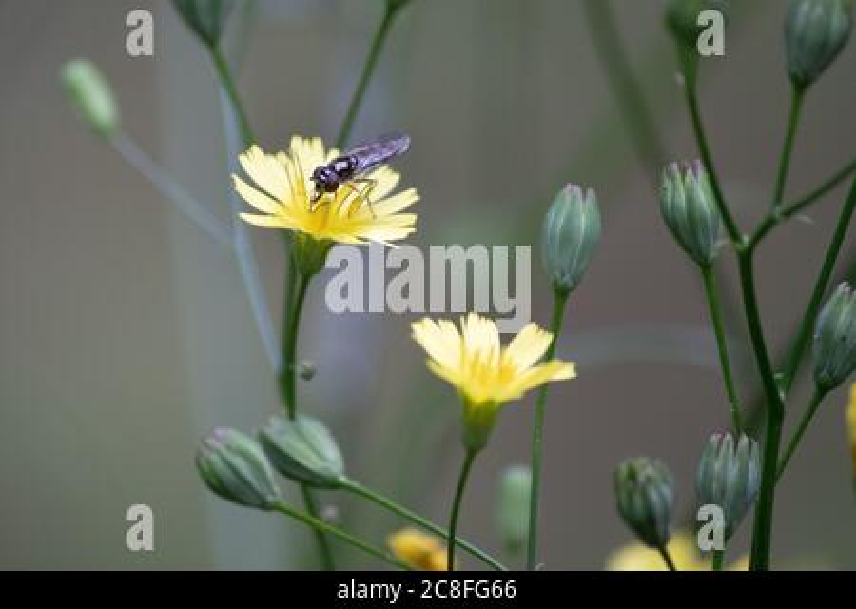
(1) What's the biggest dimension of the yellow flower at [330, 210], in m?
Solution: 0.015 m
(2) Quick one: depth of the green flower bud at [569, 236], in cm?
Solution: 18.9 cm
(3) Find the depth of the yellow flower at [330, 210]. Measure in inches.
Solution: 7.5 in
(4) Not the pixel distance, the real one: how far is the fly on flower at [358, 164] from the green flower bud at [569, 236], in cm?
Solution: 2.3 cm
